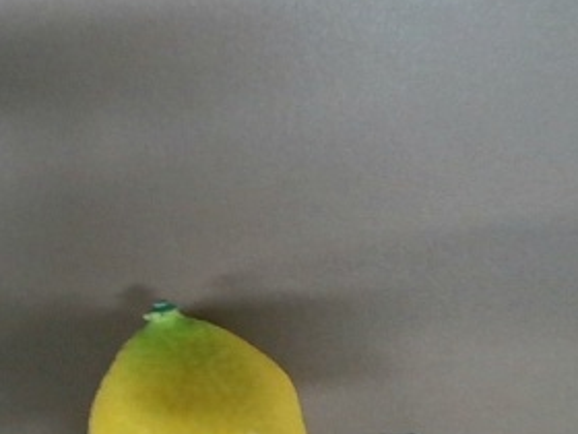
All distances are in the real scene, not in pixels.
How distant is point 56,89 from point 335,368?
115 mm

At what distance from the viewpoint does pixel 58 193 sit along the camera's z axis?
0.725 ft

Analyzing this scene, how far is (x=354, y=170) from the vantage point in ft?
0.743

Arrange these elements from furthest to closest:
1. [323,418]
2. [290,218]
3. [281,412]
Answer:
[323,418] > [290,218] > [281,412]

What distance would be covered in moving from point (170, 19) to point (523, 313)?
0.132 metres

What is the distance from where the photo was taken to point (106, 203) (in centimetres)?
22.3

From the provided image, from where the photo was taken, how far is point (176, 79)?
8.44 inches

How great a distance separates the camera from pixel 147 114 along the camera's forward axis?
217 millimetres

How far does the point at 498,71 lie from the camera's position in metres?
0.221

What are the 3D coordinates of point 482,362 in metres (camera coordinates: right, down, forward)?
(0.056, 0.043, 0.247)

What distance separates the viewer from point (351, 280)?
0.775 feet

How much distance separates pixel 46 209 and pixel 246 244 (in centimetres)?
5.8

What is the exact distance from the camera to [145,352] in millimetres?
207

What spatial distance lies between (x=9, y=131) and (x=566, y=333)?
171 mm

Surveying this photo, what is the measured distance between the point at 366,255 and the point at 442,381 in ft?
0.153

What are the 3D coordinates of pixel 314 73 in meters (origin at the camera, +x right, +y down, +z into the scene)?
(0.007, -0.039, 0.217)

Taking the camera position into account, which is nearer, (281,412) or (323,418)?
(281,412)

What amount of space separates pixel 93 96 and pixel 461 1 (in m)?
0.102

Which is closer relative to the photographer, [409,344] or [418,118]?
[418,118]

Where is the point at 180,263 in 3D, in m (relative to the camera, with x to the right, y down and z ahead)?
(-0.032, 0.013, 0.230)

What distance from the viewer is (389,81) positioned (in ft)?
0.721

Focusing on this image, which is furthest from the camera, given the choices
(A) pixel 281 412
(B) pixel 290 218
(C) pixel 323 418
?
(C) pixel 323 418
